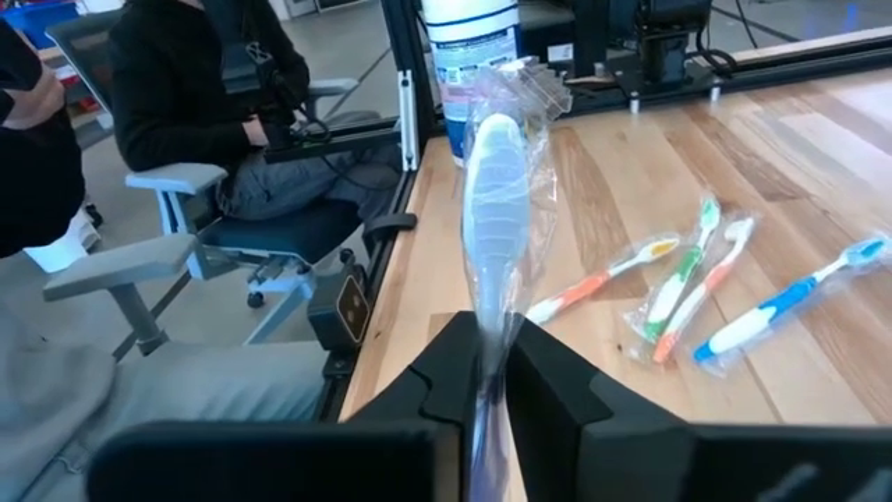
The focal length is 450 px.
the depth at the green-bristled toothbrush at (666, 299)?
34.2 centimetres.

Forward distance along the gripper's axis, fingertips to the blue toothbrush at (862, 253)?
21.8 centimetres.

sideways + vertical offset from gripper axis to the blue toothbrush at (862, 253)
Right 29.9 centimetres and down 6.2 centimetres.

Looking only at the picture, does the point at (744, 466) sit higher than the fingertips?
No.

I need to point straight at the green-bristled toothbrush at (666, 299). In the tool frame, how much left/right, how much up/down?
Right 15.6 centimetres and down 9.7 centimetres.

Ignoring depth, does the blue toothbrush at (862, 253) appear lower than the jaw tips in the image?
No.

